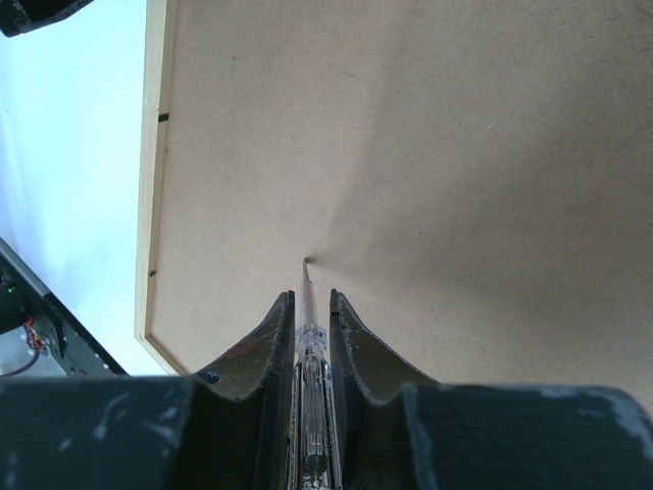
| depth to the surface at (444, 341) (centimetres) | 16.8 |
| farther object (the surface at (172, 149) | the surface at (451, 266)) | surface at (172, 149) |
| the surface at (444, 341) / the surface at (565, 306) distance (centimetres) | 5.0 |
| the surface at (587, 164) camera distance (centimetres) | 11.7 |
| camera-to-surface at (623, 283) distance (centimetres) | 12.3 |
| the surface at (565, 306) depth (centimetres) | 13.5 |
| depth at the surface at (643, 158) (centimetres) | 10.9 |
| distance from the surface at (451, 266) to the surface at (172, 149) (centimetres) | 17.7 |
